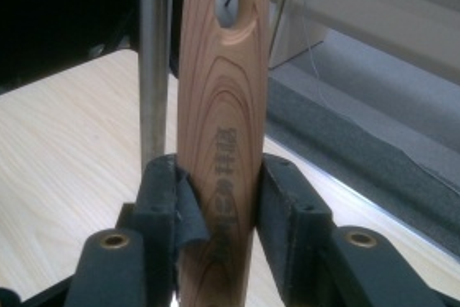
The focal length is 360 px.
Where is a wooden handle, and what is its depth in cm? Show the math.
Pixel: (224, 151)
Edge pixels: (178, 151), (261, 154)
Size in the image = √((261 − 178)² + (154 − 151)²) = 83 px
Physical size ≈ 2.2 cm
Depth = focal length × physical size / size in the image = 360 × 2.2 / 83 = 9.5 cm
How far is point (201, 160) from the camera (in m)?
0.090
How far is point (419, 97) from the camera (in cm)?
195.9
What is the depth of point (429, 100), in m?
1.943
